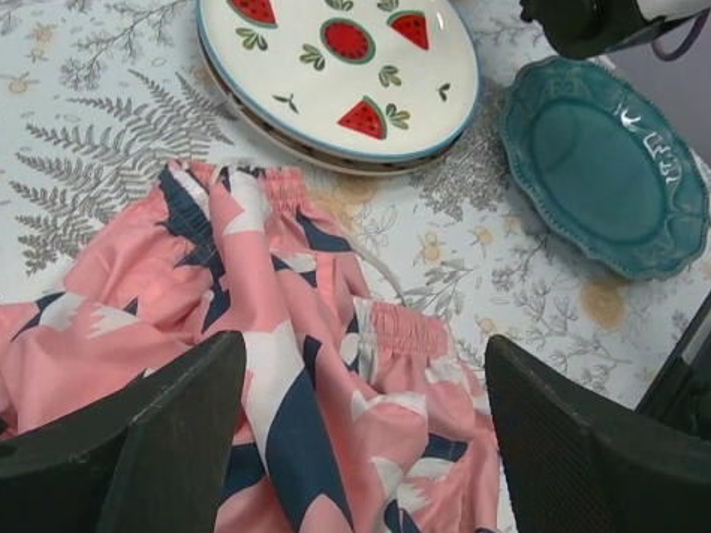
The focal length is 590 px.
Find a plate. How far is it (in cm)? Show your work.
Position in the image: (602, 165)
Endpoints: (523, 67), (683, 267)
Apparent span = sqrt((683 - 523)**2 + (267 - 67)**2) = 256 px
Actual span ~ 19.9 cm
Distance = focal length * actual span / apparent span = 590 * 19.9 / 256 = 45.9 cm
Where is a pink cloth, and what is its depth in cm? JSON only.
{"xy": [358, 514], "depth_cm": 22.1}
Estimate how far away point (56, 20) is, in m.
0.355
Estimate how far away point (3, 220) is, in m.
0.298
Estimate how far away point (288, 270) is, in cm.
27.9
